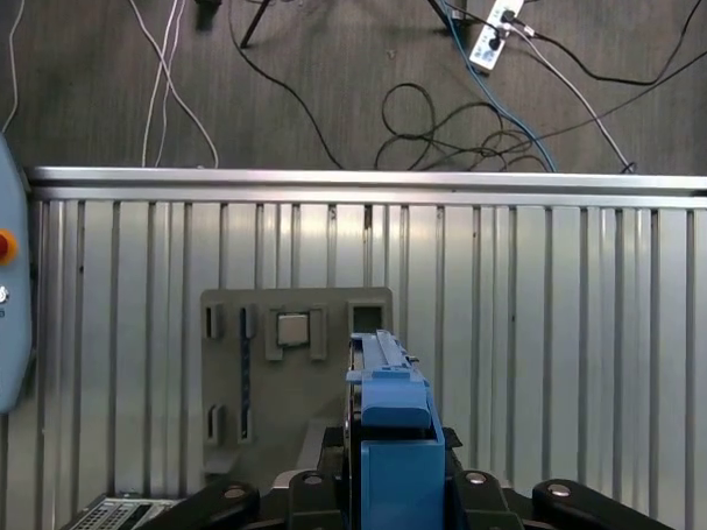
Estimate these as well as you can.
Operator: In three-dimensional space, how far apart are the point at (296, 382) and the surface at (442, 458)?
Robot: 39.8 centimetres
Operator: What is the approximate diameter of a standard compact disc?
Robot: About 12 centimetres.
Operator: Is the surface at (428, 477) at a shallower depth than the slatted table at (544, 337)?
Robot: Yes
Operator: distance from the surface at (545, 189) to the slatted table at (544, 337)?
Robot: 16.4 centimetres
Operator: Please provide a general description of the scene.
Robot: The view looks down on a ridged work surface that holds a flat grey fixture with several raised parts. A gripper with blue and black parts extends in from the bottom edge. Beyond the surface, several cables and a power strip lie on the floor.
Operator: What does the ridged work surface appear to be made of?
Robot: Metal, probably aluminium.
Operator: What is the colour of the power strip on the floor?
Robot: The power strip is white.
